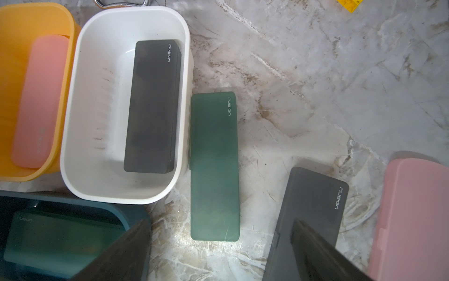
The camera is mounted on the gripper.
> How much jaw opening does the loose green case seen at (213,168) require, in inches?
approx. 2.8 inches
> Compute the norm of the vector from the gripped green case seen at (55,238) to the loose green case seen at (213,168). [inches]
approx. 9.9 inches
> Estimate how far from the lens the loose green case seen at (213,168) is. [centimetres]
approx. 22.5 centimetres
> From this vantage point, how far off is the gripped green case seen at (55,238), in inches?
approx. 9.0 inches
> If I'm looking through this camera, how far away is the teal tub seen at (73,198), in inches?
approx. 7.8 inches
